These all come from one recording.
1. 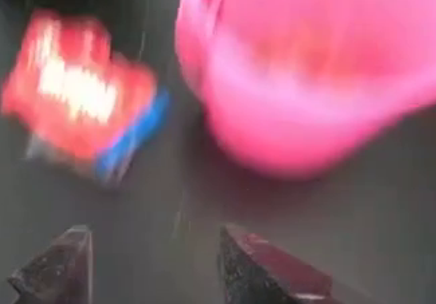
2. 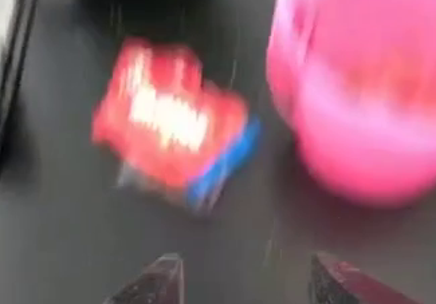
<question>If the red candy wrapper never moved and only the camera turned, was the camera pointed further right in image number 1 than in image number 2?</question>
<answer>yes</answer>
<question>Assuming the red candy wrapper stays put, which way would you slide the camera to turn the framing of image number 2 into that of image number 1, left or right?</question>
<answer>right</answer>
